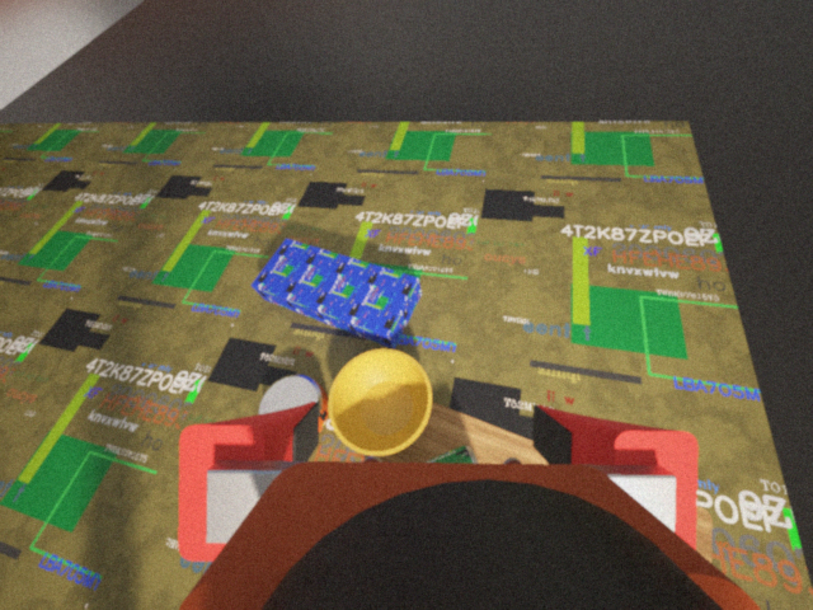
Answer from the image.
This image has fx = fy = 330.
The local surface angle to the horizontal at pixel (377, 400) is 0 degrees.
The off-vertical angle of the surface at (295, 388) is 90 degrees.
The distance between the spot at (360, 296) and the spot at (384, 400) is 0.146 metres.
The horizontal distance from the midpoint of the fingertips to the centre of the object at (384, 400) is 0.106 metres.
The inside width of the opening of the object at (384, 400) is 0.115 metres.
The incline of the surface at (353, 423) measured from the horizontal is 54 degrees.
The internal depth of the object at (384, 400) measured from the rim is 0.045 metres.
